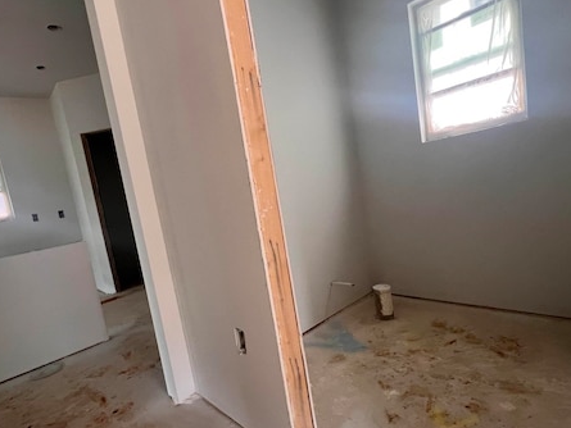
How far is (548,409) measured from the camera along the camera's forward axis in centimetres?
148

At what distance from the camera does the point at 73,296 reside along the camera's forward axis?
2.76 metres

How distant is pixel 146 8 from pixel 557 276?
275 centimetres

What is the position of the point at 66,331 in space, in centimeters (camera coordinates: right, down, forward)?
(-185, 99, 268)

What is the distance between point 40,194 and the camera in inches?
177

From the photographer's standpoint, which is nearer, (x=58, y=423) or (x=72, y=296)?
(x=58, y=423)

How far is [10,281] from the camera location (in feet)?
8.01

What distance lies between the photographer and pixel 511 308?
241cm

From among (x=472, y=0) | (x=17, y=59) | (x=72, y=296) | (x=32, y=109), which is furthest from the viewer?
(x=32, y=109)

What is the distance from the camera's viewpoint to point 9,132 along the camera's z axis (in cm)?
432

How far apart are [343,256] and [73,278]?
2314 mm

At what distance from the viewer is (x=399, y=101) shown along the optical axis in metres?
2.69

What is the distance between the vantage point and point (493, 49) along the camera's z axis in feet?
7.46

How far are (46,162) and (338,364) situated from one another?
4.76 meters

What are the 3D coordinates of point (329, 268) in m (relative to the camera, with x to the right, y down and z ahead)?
(0.35, 0.46, 2.78)

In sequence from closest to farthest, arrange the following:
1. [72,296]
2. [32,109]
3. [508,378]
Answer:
[508,378] < [72,296] < [32,109]

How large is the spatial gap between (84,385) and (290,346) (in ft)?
5.92

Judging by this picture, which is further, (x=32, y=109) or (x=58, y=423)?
(x=32, y=109)

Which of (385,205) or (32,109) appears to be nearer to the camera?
(385,205)

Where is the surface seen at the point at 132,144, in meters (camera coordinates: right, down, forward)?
(-0.79, -0.35, 1.72)

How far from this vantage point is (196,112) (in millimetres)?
1349

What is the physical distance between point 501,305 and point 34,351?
356 cm

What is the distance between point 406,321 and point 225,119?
206 centimetres
